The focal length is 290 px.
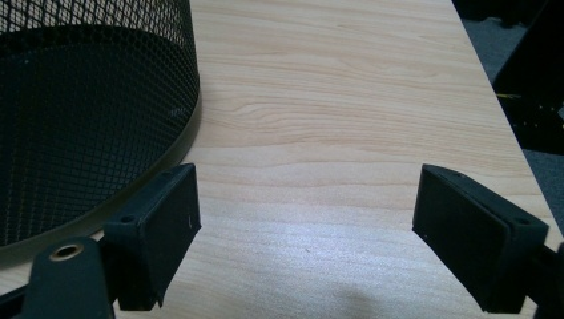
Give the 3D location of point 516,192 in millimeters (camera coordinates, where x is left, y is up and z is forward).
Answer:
(-129, -18, 158)

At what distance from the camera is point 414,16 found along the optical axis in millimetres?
293

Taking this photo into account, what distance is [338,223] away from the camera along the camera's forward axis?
141 mm

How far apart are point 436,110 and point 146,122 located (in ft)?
0.60

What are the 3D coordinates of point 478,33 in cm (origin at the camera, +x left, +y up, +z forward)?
(-113.5, 72.5, 165.5)

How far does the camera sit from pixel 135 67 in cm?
12.0

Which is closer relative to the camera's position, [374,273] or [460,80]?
[374,273]

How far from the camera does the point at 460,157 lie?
0.565 ft

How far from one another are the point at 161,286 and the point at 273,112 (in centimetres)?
13.8

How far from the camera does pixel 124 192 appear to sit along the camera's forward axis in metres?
0.12

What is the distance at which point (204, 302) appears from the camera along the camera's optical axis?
0.12 m

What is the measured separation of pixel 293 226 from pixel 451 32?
0.26m

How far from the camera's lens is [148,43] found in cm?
12.2

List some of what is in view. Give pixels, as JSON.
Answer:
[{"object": "mesh bin", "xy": [87, 113]}]

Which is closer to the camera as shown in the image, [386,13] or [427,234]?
[427,234]

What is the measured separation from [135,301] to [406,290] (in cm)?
10.6

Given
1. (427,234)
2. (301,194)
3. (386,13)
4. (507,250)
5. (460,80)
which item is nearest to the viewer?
(507,250)

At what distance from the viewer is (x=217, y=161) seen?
0.16 meters
